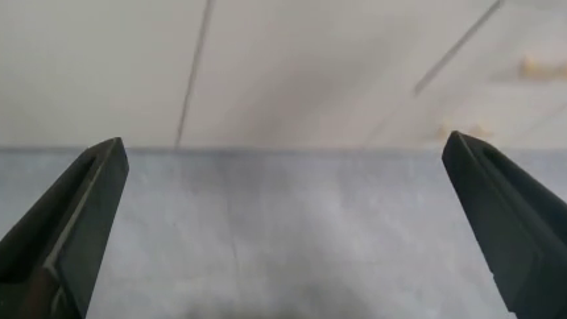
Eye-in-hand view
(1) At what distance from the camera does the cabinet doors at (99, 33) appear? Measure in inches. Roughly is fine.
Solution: 21 inches
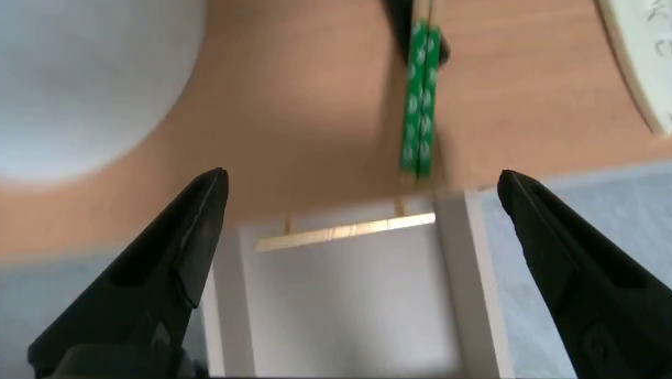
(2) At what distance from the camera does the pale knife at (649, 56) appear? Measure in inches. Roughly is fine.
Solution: 7 inches
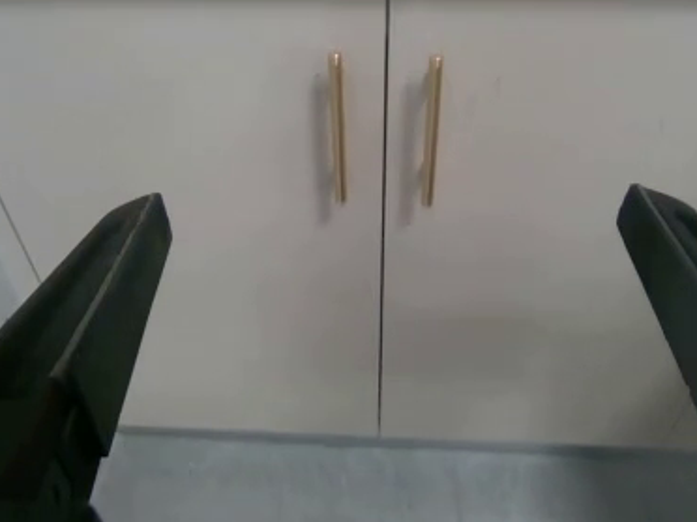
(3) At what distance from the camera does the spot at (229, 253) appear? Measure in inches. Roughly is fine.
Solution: 26 inches
